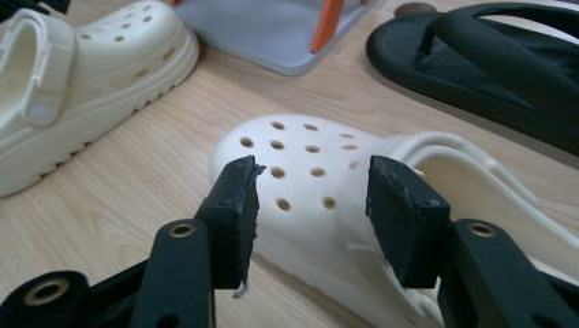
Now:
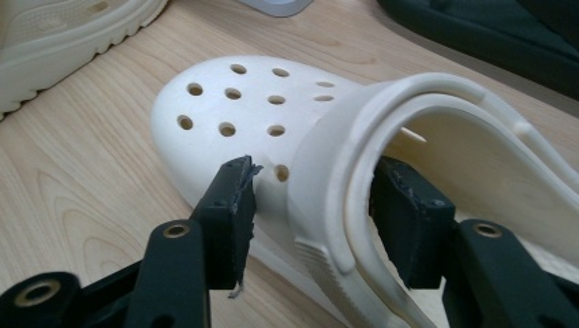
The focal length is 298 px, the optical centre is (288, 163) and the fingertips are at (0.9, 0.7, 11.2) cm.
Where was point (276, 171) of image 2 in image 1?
[323, 201]
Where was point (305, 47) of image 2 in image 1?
[315, 100]
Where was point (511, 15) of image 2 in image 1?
[475, 75]
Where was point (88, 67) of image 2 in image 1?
[128, 122]
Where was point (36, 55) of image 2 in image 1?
[89, 114]
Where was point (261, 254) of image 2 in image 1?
[301, 272]
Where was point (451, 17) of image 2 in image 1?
[431, 76]
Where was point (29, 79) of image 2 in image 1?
[80, 134]
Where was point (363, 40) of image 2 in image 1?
[363, 94]
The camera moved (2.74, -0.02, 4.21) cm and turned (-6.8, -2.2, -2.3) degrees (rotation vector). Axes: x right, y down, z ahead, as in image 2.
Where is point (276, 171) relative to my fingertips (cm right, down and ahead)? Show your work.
Same point in image 1: (323, 201)
Lens distortion: small
Corrected for the turn = (323, 201) rotated by (6.8, 2.2, 2.3) degrees = (333, 167)
Shift in x = 333 - 276 = 57 px
Pixels from centre = 333 - 288 = 45 px
Depth = (focal length * move right - pixels from centre * move ahead) / shift = (298 * 2.74 - 45 * 4.21) / 57 = (816.52 - 189.45) / 57 = 627.07 / 57 = 11.0 cm
Right of the camera = (x - centre x) * depth / focal length = (276 - 288) * 11.0 / 298 = -0.4 cm
Down from the camera = (y - centre y) * depth / focal length = (171 - 163) * 11.0 / 298 = 0.3 cm
From the fingertips = (right, down, depth) - fingertips = (-0.4, 0.3, 11.0) - (0.9, 0.7, 11.2) = (-1.3, -0.4, -0.2) cm
Is that point where the fingertips would close? yes
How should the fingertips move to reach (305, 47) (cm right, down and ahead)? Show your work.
Same point in image 1: (315, 100)
Lens distortion: small
Corrected for the turn = (315, 100) rotated by (6.8, 2.2, 2.3) degrees = (331, 63)
Shift in x = 331 - 305 = 26 px
Pixels from centre = 331 - 288 = 43 px
Depth = (focal length * move right - pixels from centre * move ahead) / shift = (298 * 2.74 - 43 * 4.21) / 26 = (816.52 - 181.03) / 26 = 635.49 / 26 = 24.4 cm
Right of the camera = (x - centre x) * depth / focal length = (305 - 288) * 24.4 / 298 = 1.4 cm
Down from the camera = (y - centre y) * depth / focal length = (47 - 163) * 24.4 / 298 = -9.5 cm
From the fingertips = (right, down, depth) - fingertips = (1.4, -9.5, 24.4) - (0.9, 0.7, 11.2) = (0.5, -10.2, 13.2) cm
Is that point where the fingertips would close? no
